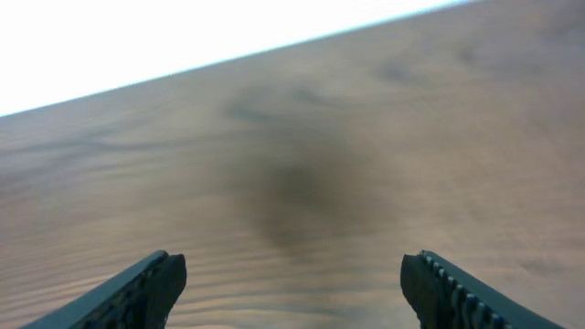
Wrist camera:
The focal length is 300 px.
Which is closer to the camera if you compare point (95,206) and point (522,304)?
point (522,304)
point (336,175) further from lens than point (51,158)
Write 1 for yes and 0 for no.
0
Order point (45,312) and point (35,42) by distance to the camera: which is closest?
point (45,312)
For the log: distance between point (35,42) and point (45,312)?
31 cm
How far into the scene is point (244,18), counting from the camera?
38 cm
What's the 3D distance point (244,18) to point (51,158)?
31 cm
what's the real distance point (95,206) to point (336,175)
28 cm
